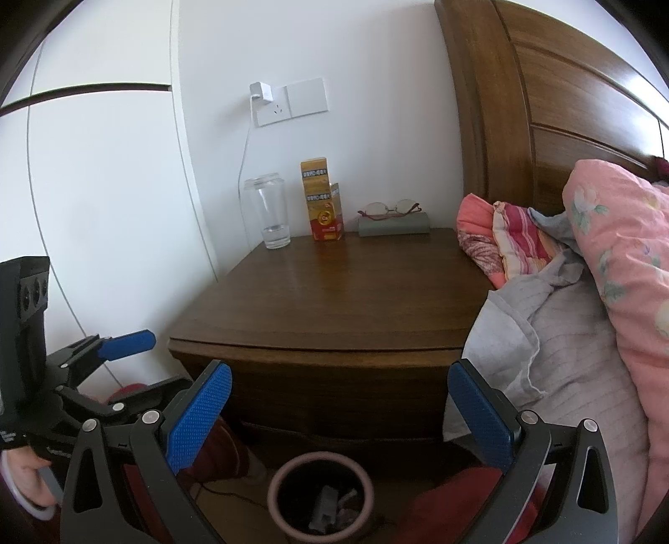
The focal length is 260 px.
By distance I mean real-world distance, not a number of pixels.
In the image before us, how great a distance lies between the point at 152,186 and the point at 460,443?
30.81 inches

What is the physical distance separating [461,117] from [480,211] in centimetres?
22.2

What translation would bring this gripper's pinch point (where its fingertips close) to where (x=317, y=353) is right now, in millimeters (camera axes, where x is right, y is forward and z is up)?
(-23, 143, -35)

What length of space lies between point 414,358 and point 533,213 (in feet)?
1.200

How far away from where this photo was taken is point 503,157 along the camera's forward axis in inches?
14.09

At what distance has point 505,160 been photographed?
359 mm

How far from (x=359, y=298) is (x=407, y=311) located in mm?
70

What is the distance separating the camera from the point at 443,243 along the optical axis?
1.547ft

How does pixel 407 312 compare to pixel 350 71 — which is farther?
pixel 350 71

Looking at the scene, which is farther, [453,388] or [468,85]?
[468,85]

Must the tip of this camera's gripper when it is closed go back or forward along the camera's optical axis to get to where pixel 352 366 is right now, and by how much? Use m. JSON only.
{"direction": "forward", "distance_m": 0.127}

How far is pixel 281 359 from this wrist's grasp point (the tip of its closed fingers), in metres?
0.164

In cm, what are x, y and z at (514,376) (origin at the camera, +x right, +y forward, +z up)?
(17.3, 19.6, -8.7)

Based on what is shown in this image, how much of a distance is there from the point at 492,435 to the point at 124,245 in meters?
0.619

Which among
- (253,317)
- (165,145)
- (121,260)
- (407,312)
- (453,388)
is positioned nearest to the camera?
(453,388)

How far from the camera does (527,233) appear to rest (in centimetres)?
35.1

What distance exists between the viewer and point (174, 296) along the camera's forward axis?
1.822 ft

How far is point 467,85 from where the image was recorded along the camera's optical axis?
324mm

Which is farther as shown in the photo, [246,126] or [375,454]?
[246,126]

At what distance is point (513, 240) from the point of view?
1.105 ft

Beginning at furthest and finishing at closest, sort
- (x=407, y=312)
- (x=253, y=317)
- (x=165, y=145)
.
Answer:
(x=165, y=145) > (x=253, y=317) > (x=407, y=312)

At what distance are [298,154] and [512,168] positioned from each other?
461 mm

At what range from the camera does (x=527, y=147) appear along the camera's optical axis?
13.10 inches

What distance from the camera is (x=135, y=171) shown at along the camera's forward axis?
15.80 inches

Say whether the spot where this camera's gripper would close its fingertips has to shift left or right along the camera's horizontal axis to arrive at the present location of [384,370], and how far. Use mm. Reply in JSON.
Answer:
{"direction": "right", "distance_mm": 47}

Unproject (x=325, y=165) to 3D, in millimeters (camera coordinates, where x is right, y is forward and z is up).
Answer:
(-24, 477, 247)

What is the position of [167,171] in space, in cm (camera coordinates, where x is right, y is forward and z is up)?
(-43.1, 50.0, 29.5)
